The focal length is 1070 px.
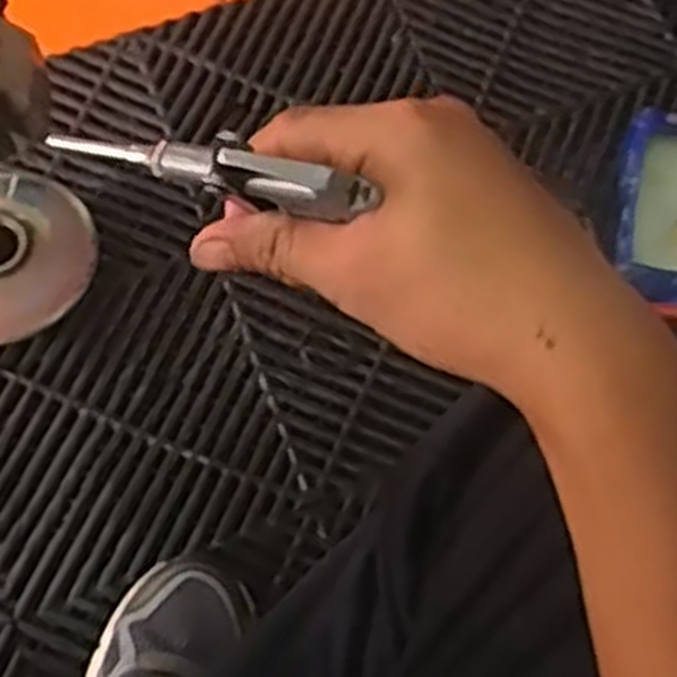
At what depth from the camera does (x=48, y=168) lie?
807mm

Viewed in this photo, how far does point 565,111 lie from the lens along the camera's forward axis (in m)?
0.82

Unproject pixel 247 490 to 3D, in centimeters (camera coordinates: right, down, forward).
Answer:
(-6.0, 10.1, 72.3)

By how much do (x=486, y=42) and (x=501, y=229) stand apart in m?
0.57

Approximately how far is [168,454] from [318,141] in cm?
44.7

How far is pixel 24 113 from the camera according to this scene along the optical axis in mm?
405

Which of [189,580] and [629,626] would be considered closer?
[629,626]

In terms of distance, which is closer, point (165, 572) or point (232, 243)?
point (232, 243)

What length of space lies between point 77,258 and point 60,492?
0.522 feet

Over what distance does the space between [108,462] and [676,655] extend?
0.50 m

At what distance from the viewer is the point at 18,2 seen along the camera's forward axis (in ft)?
2.82

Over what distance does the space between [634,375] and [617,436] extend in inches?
0.69

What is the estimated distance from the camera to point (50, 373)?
0.75 metres

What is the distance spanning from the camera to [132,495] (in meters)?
0.72

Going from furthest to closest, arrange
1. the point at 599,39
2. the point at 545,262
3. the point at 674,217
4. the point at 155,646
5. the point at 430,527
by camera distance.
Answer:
1. the point at 599,39
2. the point at 674,217
3. the point at 155,646
4. the point at 430,527
5. the point at 545,262

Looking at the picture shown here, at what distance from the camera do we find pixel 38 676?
67.7cm

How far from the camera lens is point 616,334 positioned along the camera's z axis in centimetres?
29.7

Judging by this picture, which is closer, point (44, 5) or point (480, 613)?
point (480, 613)

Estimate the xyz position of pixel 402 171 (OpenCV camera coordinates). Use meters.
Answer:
(0.018, -0.048, 0.308)

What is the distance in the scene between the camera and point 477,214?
0.997ft

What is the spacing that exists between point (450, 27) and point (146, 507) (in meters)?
0.43

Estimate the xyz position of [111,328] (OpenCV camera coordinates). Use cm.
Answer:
(-16.0, -0.7, 76.1)

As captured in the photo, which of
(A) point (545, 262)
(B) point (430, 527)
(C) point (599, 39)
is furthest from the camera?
(C) point (599, 39)
